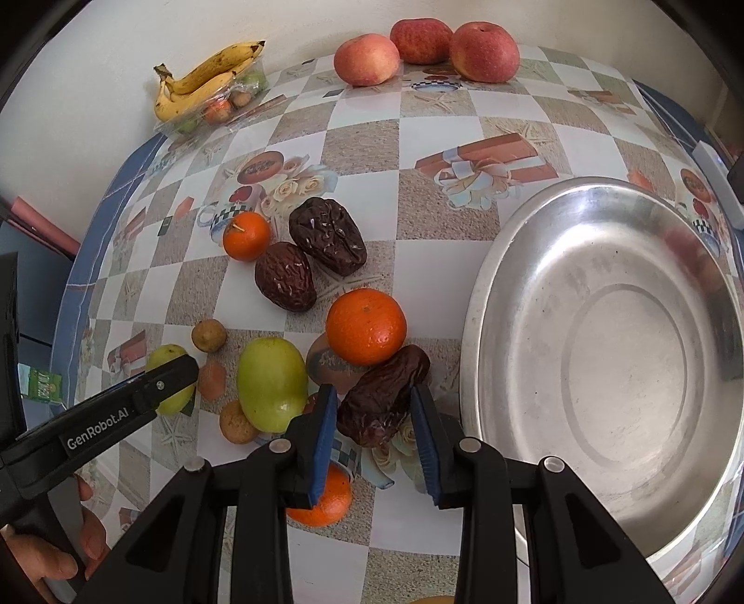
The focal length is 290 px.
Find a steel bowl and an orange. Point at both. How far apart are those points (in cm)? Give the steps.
Steel bowl: pixel (603, 334), depth: about 12.6 cm
Orange: pixel (365, 324), depth: about 13.1 cm
Offset across the image: about 13.9 cm
Depth offset = 13.1 - 12.6 = 0.5 cm
Total distance = sqrt(offset across the image^2 + depth offset^2) = sqrt(13.9^2 + 0.5^2) = 13.9 cm
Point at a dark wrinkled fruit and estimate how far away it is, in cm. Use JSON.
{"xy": [373, 410], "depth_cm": 11.7}
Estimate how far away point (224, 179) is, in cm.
24.1
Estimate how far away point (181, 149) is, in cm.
32.1
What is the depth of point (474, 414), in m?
0.105
